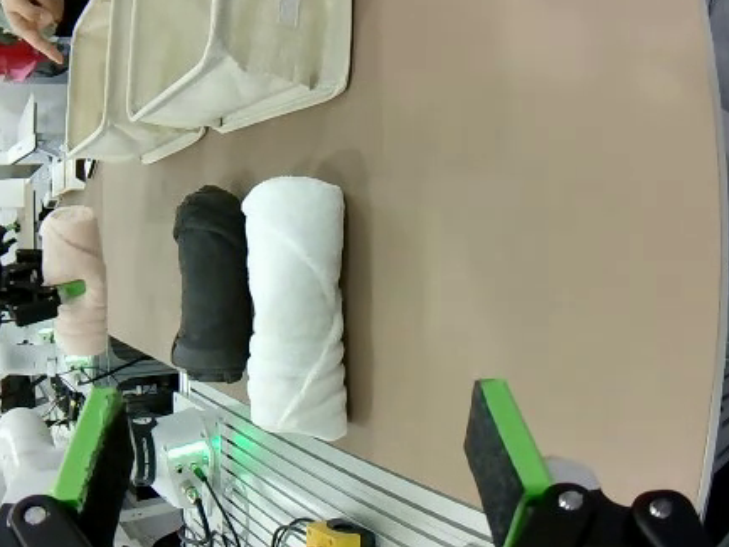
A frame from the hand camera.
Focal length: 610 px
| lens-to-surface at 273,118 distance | 612 millimetres. |
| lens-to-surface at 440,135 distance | 427 millimetres. |
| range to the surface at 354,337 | 513 millimetres. |
